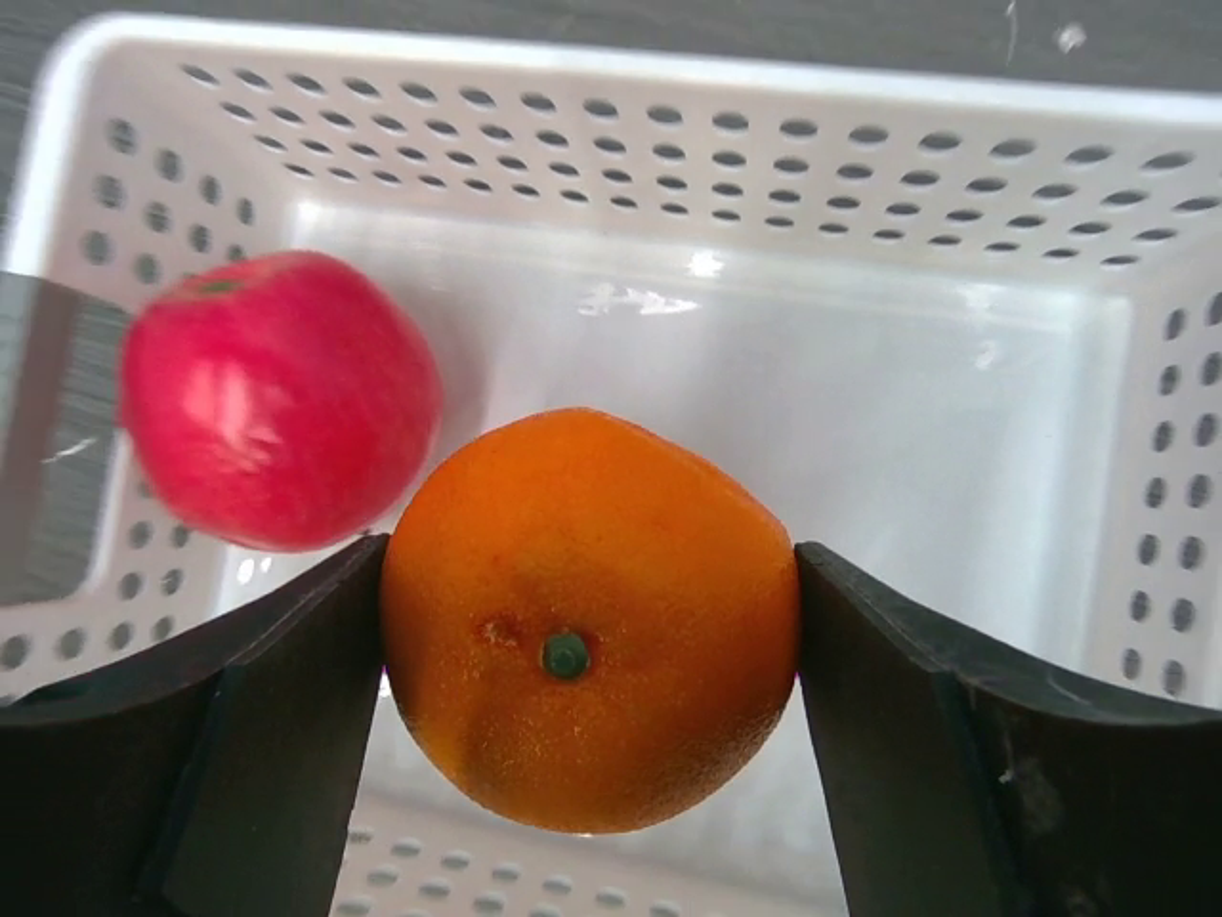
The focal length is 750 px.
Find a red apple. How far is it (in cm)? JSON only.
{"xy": [281, 409], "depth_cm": 17.6}
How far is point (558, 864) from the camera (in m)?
0.21
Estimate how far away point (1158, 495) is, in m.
0.19
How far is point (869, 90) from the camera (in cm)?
15.1
